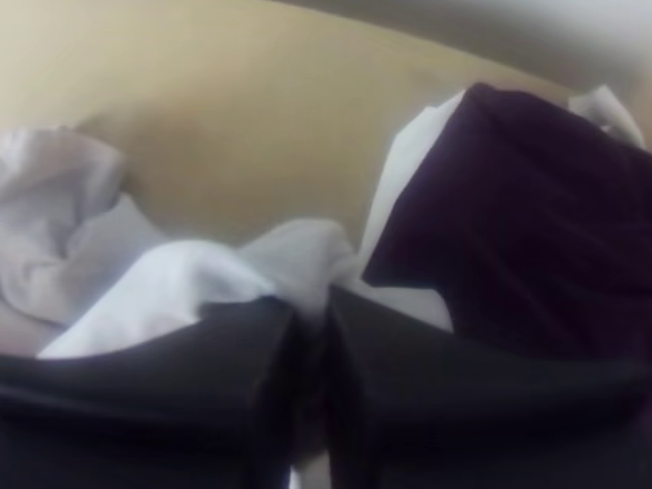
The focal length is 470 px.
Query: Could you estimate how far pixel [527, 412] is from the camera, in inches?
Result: Pixel [527, 412] has a depth from the camera of 1.6 in.
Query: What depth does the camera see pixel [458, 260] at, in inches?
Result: The depth of pixel [458, 260] is 9.4 in.
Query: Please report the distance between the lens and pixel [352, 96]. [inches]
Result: Pixel [352, 96] is at a depth of 12.9 in.
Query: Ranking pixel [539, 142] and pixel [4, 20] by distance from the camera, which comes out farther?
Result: Depth comparison of pixel [539, 142] and pixel [4, 20]: the farther is pixel [4, 20].
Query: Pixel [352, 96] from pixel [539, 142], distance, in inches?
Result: Pixel [352, 96] and pixel [539, 142] are 5.5 in apart.
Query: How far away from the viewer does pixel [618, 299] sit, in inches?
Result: Pixel [618, 299] has a depth from the camera of 8.8 in.
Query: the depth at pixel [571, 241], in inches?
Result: The camera is separated from pixel [571, 241] by 9.3 in.
